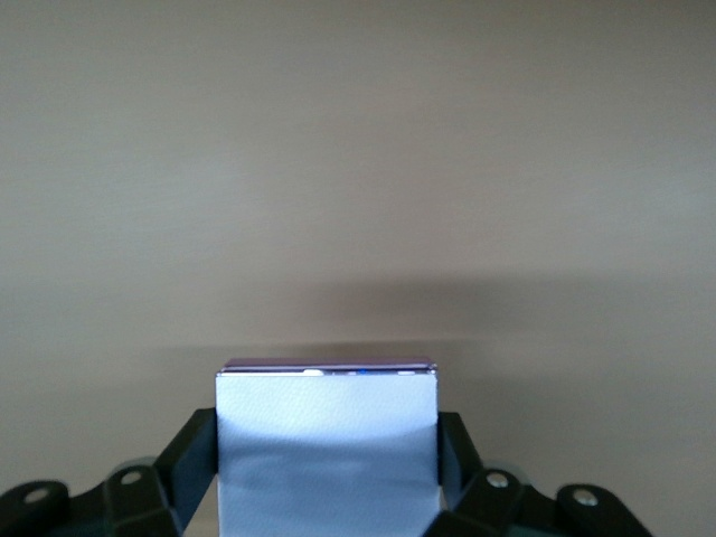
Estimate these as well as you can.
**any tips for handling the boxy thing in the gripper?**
grip its sides firmly but don't squeeze too hard

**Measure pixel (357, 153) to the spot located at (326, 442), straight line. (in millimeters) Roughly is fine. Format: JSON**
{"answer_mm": 140}

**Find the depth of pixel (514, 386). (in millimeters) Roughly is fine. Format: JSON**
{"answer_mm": 227}

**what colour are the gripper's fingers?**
they're black.

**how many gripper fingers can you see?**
two fingers

